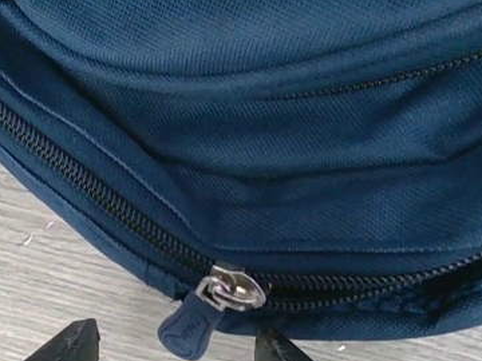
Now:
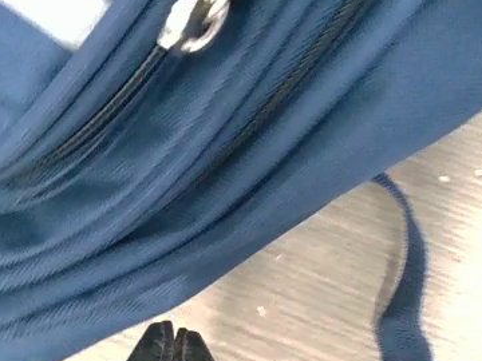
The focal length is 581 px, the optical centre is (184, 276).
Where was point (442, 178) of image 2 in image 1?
hidden
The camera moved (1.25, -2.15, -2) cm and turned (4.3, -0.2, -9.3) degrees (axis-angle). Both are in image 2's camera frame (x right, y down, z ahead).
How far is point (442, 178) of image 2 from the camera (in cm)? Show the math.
Match in image 1: hidden, so can't triangulate
Depth ≈ 20.2 cm
